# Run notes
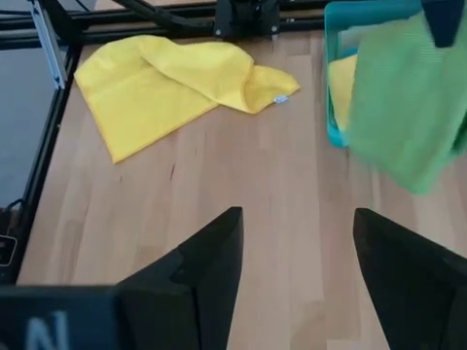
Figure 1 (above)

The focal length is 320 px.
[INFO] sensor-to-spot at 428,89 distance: 25.5 centimeters
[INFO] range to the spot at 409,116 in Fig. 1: 27.1 centimeters
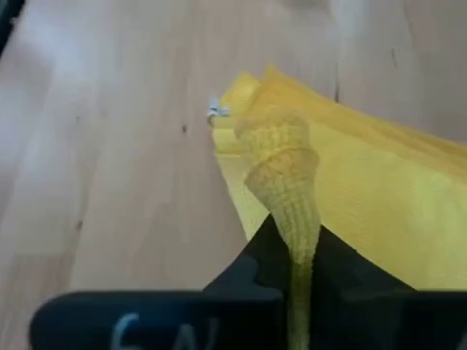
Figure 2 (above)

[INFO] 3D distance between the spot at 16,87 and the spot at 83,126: 6.7 centimeters
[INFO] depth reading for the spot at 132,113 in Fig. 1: 59.5 centimeters
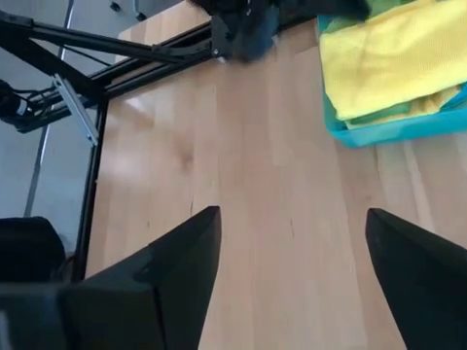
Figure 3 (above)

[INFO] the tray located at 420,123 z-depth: 34.4 centimeters
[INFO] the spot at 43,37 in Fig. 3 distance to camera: 56.7 centimeters
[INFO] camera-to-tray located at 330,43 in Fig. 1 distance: 53.3 centimeters
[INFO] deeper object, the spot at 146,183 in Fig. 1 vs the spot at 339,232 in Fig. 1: The spot at 146,183 in Fig. 1
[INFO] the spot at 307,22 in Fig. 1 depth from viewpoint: 59.2 centimeters
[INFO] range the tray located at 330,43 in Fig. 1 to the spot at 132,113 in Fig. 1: 37.8 centimeters
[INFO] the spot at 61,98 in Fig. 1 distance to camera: 64.3 centimeters
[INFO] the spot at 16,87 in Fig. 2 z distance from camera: 22.7 centimeters
